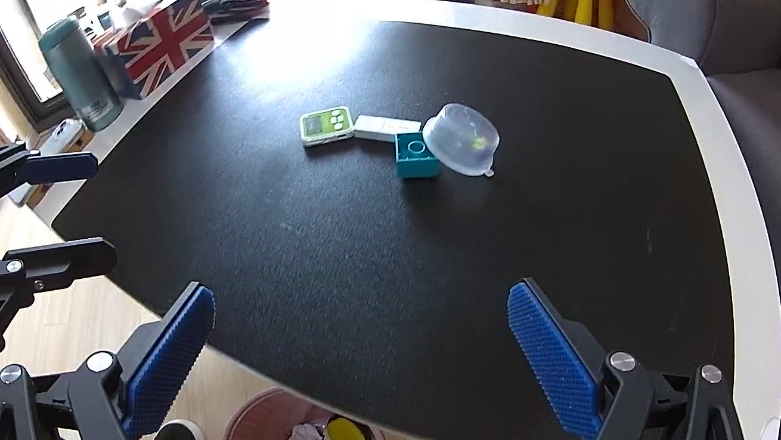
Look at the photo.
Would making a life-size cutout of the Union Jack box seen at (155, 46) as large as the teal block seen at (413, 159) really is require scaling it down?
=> yes
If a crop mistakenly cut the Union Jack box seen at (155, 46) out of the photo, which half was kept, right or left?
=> right
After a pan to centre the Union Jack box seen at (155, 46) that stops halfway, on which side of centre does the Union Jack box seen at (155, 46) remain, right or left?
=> left
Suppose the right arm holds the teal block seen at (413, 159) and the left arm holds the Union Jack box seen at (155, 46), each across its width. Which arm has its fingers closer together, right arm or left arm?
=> right arm
